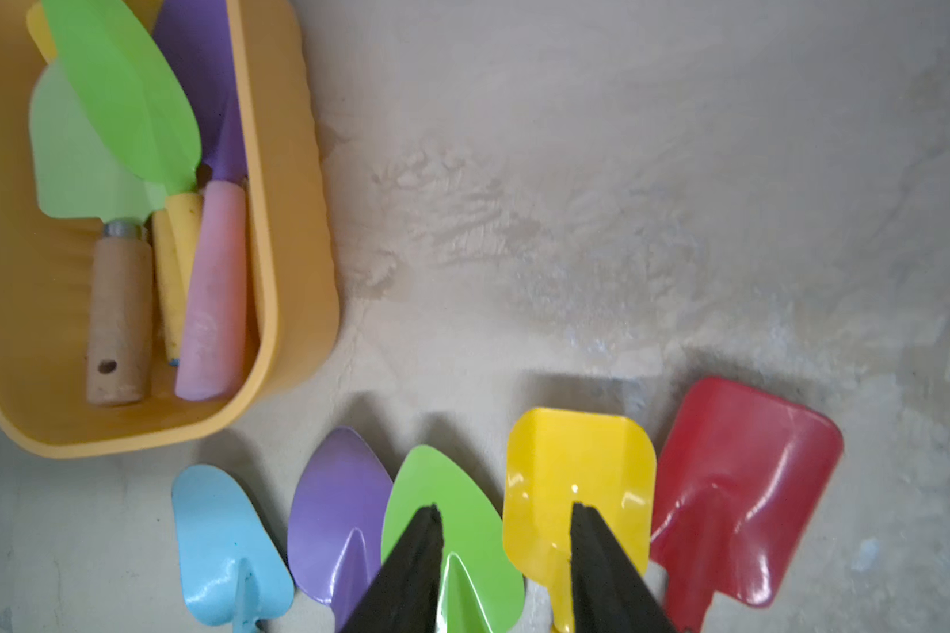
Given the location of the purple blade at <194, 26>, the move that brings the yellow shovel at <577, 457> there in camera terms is 7.8 inches left, 8.0 inches up and 0.7 inches forward.
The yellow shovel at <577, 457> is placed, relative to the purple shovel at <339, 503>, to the right in this shot.
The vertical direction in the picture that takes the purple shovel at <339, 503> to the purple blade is up.
